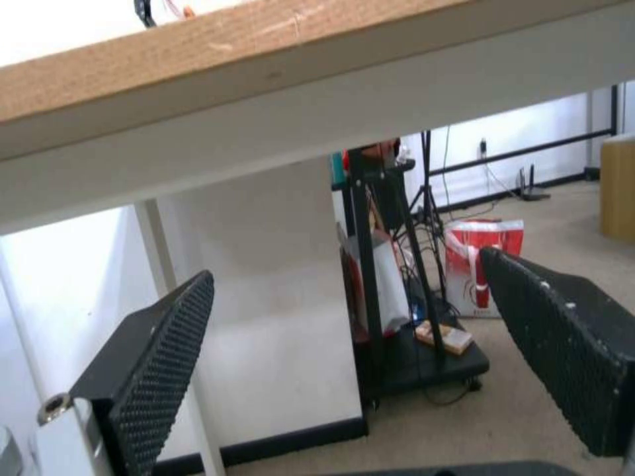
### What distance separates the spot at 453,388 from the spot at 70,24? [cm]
132.7 cm

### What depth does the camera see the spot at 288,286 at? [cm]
88.6 cm

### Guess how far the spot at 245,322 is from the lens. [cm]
90.2 cm

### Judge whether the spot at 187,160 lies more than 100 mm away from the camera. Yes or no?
yes

